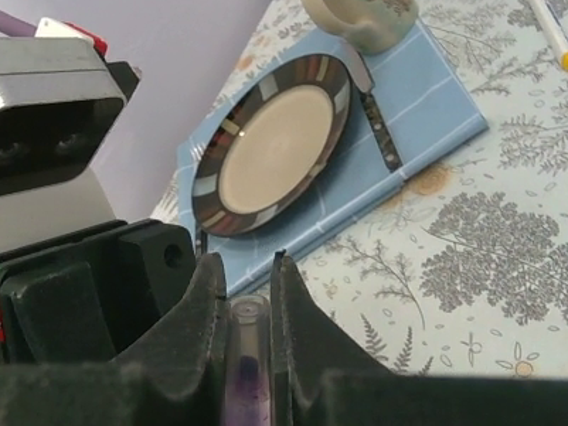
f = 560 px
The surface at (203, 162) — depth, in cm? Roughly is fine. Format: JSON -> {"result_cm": 65}
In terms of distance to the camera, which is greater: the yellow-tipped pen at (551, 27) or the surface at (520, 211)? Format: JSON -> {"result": "yellow-tipped pen at (551, 27)"}
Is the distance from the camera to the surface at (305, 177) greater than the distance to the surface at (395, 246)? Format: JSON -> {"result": true}
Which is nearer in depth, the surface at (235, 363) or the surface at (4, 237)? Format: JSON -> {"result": "surface at (235, 363)"}
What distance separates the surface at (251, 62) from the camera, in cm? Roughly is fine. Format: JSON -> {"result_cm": 75}
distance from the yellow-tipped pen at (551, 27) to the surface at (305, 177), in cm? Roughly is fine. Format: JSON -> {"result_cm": 23}
